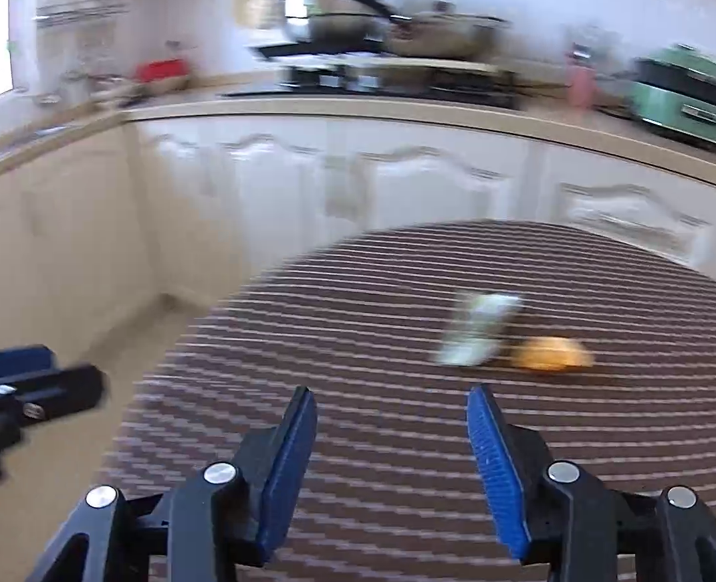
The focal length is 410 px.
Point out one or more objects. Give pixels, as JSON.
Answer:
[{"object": "round table", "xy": [689, 480]}]

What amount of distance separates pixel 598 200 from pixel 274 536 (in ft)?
2.420

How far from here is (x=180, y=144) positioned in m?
1.055

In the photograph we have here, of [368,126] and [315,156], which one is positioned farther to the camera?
[315,156]

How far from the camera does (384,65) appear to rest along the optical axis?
31.67 inches

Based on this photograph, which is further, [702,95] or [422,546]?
[702,95]

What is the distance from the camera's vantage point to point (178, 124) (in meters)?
1.021

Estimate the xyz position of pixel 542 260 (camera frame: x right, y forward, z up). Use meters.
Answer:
(0.174, 0.365, 0.029)

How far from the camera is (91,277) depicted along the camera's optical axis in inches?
45.44

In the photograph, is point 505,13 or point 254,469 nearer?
point 254,469

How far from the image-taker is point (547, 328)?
0.923 feet

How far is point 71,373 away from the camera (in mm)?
127

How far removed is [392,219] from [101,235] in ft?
3.141

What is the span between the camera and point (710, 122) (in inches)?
20.49

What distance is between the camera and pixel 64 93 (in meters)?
1.261

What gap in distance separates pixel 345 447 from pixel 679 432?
20.3 cm

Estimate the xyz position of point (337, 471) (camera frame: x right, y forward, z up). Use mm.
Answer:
(-11, 192, -90)

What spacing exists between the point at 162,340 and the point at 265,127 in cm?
87.8
